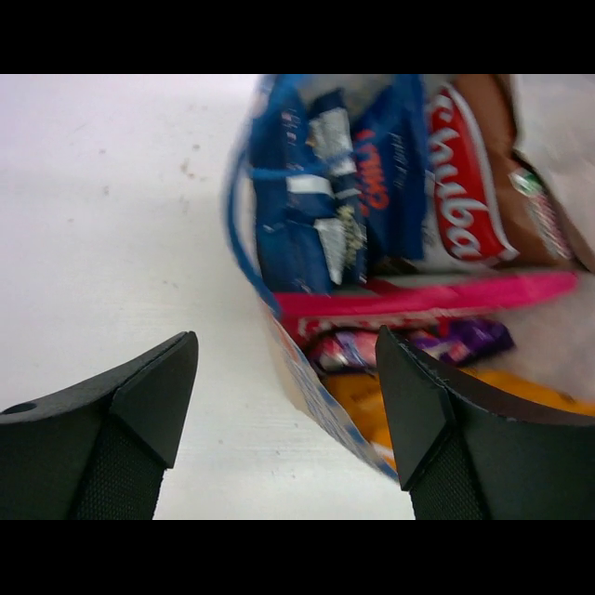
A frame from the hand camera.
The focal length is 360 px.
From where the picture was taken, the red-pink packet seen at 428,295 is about 223 millimetres away.
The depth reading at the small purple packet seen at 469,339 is 267 millimetres.
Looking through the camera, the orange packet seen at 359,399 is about 231 millimetres away.
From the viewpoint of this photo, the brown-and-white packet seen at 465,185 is 251 millimetres away.
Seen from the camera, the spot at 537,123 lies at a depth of 222 millimetres.
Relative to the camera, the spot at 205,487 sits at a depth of 392 millimetres.
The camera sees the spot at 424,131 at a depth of 238 millimetres.
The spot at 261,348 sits 423 millimetres from the camera.
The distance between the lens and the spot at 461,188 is 253 millimetres.
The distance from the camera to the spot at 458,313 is 231 millimetres.
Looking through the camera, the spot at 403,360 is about 116 millimetres away.
